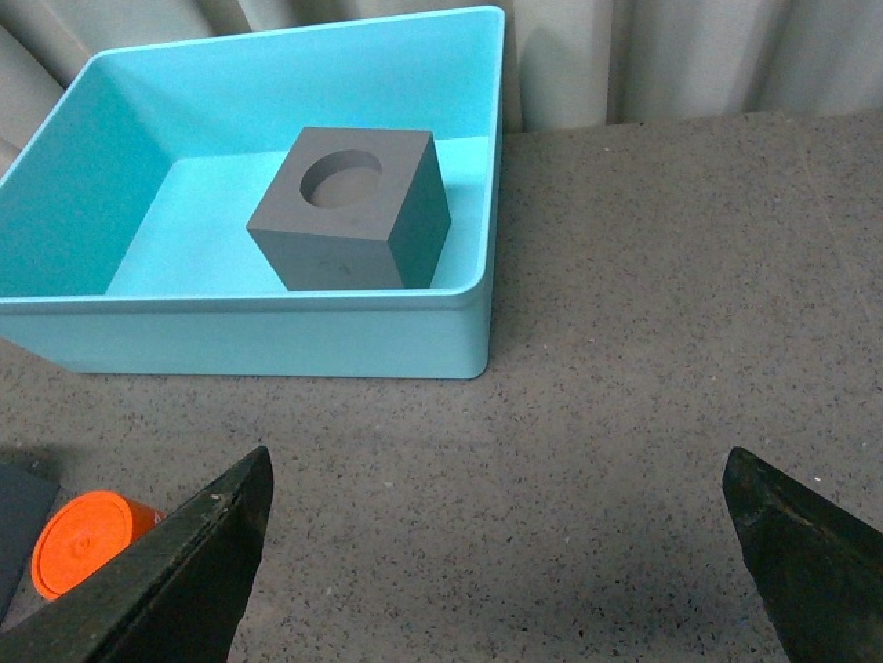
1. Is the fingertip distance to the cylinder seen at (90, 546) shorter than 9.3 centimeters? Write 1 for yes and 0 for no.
0
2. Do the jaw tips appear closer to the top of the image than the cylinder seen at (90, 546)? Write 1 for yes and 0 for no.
1.
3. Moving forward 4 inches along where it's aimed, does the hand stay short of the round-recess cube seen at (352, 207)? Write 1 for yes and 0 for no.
1
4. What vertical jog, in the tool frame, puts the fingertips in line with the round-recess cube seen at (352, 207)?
Go 2.1 centimeters down.
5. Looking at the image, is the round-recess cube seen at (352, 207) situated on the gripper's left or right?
Hmm, left.
